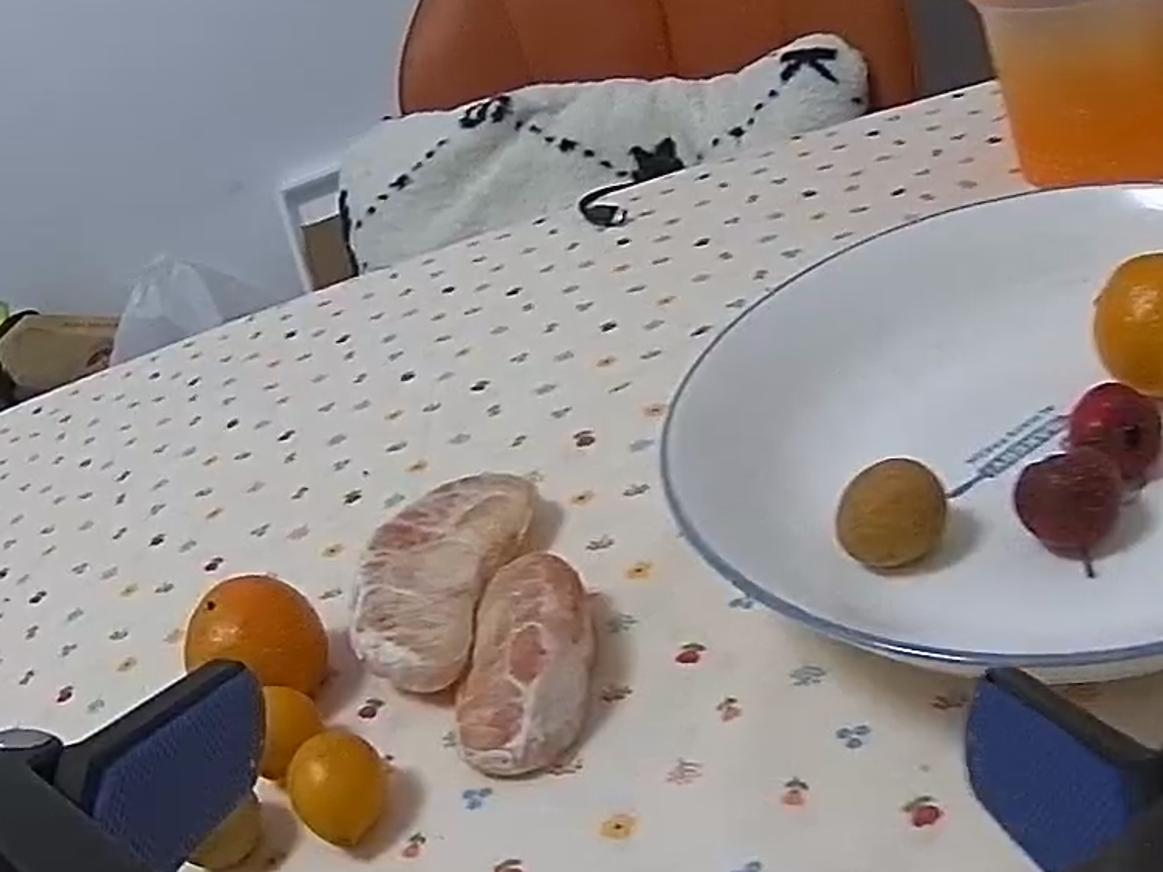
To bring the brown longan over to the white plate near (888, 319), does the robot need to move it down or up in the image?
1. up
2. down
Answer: 1
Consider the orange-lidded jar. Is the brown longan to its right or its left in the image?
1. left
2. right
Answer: 1
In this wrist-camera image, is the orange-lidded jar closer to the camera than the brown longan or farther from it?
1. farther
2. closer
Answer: 1
